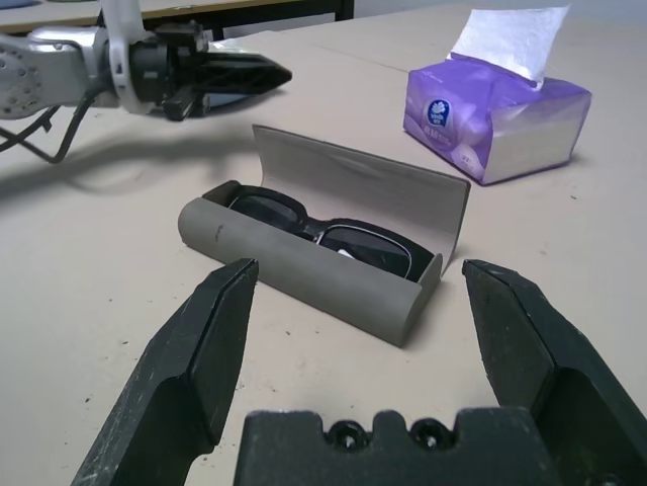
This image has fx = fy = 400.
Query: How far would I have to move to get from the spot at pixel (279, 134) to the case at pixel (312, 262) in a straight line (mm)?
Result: 103
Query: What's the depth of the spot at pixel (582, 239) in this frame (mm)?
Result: 267
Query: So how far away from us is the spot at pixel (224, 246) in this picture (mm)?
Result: 234
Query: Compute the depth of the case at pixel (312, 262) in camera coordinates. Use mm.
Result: 210
